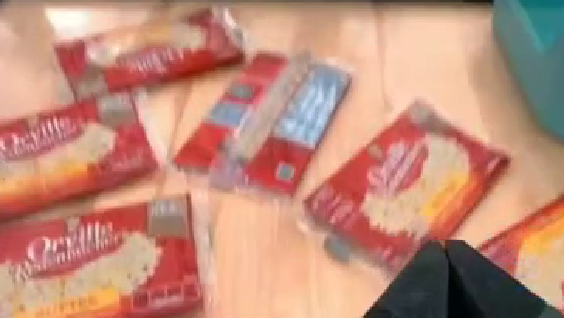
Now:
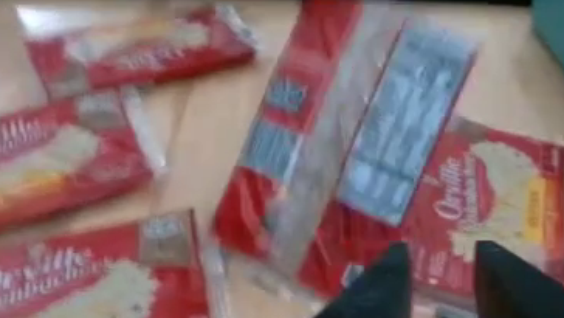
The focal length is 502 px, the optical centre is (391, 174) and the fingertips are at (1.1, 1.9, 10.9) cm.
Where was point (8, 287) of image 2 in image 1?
[55, 251]
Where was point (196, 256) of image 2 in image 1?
[190, 231]
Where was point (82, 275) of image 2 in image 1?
[107, 243]
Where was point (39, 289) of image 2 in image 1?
[76, 253]
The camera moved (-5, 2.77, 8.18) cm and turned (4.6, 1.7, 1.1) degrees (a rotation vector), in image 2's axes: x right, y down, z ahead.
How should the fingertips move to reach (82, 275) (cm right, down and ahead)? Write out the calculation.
Same point in image 1: (107, 243)
Lens distortion: small
Corrected for the turn = (107, 243) rotated by (-4.6, -1.7, -1.1) degrees = (84, 292)
Shift in y = 292 - 275 = 17 px
Pixels from centre = 292 - 174 = 118 px
Depth = (focal length * move down - pixels from centre * move ahead) / shift = (502 * 2.77 - 118 * 8.18) / 17 = (1390.54 - 965.24) / 17 = 425.3 / 17 = 25.0 cm
Right of the camera = (x - centre x) * depth / focal length = (82 - 391) * 25.0 / 502 = -15.4 cm
Down from the camera = (y - centre y) * depth / focal length = (275 - 174) * 25.0 / 502 = 5.0 cm
Offset = (right, down, depth) - fingertips = (-15.4, 5.0, 25.0) - (1.1, 1.9, 10.9) = (-16.5, 3.1, 14.1) cm
Would the fingertips close on that exact spot? no
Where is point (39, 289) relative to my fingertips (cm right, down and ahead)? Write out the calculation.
Same point in image 1: (76, 253)
Lens distortion: small
Corrected for the turn = (76, 253) rotated by (-4.6, -1.7, -1.1) degrees = (51, 303)
Shift in y = 303 - 289 = 14 px
Pixels from centre = 303 - 174 = 129 px
Depth = (focal length * move down - pixels from centre * move ahead) / shift = (502 * 2.77 - 129 * 8.18) / 14 = (1390.54 - 1055.22) / 14 = 335.32 / 14 = 24.0 cm
Right of the camera ~ -17.1 cm
Down from the camera ~ 5.6 cm
Offset = (right, down, depth) - fingertips = (-17.1, 5.6, 24.0) - (1.1, 1.9, 10.9) = (-18.2, 3.7, 13.1) cm
Would the fingertips close on that exact spot? no
